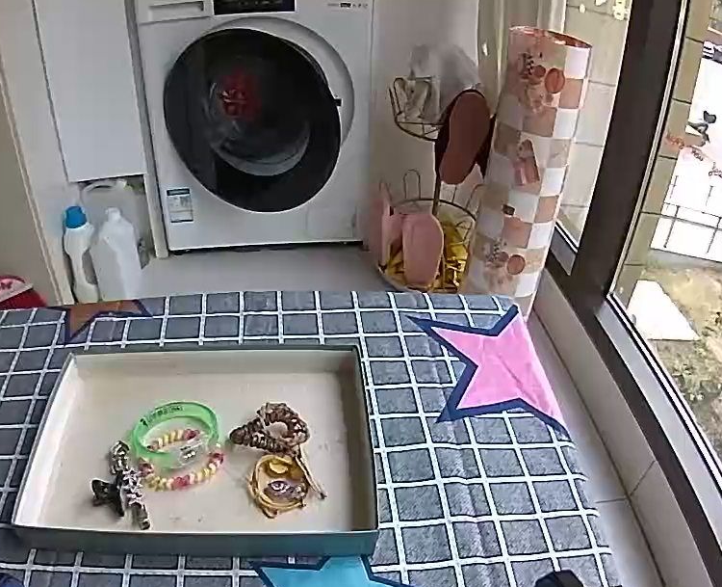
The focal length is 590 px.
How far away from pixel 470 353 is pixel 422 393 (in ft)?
0.285

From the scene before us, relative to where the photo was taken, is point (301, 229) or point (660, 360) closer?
point (660, 360)

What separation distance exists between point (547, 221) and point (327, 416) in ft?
2.891

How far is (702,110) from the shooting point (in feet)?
3.296

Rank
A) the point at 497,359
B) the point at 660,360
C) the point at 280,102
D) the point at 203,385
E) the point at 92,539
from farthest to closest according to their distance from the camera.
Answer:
the point at 280,102
the point at 660,360
the point at 497,359
the point at 203,385
the point at 92,539

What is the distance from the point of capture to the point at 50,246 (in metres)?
1.347

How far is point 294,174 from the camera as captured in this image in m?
1.435

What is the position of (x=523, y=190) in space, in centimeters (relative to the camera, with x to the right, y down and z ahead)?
(33.8, -22.2, 119.5)

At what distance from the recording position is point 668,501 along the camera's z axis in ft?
3.321

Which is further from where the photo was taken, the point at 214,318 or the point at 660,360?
the point at 660,360

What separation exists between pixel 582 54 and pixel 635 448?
2.633 ft

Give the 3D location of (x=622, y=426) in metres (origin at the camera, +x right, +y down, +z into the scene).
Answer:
(0.593, 0.269, 1.214)

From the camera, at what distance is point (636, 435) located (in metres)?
1.152

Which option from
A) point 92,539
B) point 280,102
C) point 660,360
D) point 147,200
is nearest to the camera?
point 92,539

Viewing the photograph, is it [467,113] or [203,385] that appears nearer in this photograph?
[203,385]

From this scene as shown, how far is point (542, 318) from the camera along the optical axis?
1.610 meters

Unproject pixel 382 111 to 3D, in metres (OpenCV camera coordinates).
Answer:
(0.068, -0.493, 1.552)

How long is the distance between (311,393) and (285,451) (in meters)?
0.081

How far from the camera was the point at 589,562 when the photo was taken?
1.398 feet

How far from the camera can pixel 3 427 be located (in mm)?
494

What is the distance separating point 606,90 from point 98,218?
1.372 metres

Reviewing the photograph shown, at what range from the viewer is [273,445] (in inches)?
19.03

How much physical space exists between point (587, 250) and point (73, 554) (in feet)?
4.260
